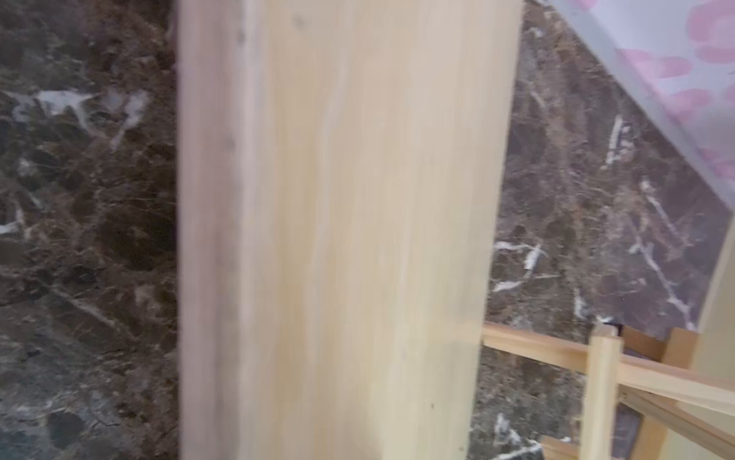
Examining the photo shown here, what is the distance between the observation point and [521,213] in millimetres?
333

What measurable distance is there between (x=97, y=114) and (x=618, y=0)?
0.386 m

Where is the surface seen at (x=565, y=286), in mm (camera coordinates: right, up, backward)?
(163, -48, -379)

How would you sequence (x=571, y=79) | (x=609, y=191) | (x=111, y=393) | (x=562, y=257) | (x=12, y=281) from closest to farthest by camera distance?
1. (x=12, y=281)
2. (x=111, y=393)
3. (x=571, y=79)
4. (x=562, y=257)
5. (x=609, y=191)

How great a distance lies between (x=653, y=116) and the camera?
0.424 meters

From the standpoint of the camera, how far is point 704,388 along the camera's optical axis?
9.83 inches

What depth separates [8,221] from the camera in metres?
0.144

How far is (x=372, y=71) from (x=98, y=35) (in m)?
0.154

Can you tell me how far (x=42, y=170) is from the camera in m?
0.150

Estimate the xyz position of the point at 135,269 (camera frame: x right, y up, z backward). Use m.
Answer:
(-0.106, -0.016, -0.173)

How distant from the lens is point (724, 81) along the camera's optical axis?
0.443 metres

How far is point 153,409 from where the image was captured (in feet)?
0.597

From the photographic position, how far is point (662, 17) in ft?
1.279

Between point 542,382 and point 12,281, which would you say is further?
point 542,382

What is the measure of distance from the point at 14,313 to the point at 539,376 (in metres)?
0.379

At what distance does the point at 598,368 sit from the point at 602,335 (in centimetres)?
1.8

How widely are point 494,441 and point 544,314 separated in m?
0.107

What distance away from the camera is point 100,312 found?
16.6cm

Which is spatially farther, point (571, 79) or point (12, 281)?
point (571, 79)

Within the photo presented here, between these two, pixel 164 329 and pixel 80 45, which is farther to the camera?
pixel 164 329

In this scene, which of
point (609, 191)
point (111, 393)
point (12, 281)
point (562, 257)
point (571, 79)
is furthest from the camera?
point (609, 191)

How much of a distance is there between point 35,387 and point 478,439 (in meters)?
0.311

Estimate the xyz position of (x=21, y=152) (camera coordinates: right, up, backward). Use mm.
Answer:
(-135, 29, -146)
